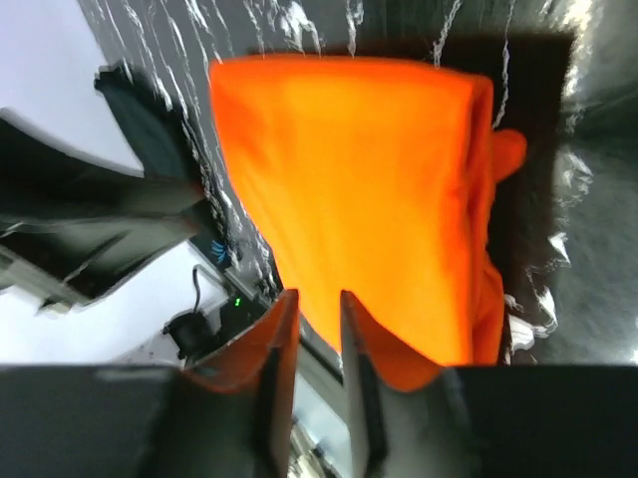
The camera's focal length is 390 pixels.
### The spot at pixel x=141, y=327 — depth?
[1] 930 mm [2] 429 mm
[1] 930 mm

### Of the spot at pixel x=72, y=280 and the spot at pixel x=98, y=21, which is a longer way from the camera?
[1] the spot at pixel x=98, y=21 [2] the spot at pixel x=72, y=280
[1] the spot at pixel x=98, y=21

### What's the distance from my viewpoint to the spot at pixel x=167, y=112?
[1] 299 mm [2] 467 mm
[2] 467 mm

### Report the point-to-point distance between the spot at pixel x=167, y=112 and the spot at pixel x=72, y=280.
[1] 158 mm [2] 297 mm [3] 83 mm [4] 562 mm
[2] 297 mm

### How much distance separates the camera from the spot at pixel x=261, y=77?
[1] 1055 mm [2] 220 mm [3] 482 mm
[2] 220 mm

### Of the spot at pixel x=29, y=144 and the spot at pixel x=429, y=123, which lies nearer to the camera?
[1] the spot at pixel x=29, y=144 [2] the spot at pixel x=429, y=123
[2] the spot at pixel x=429, y=123

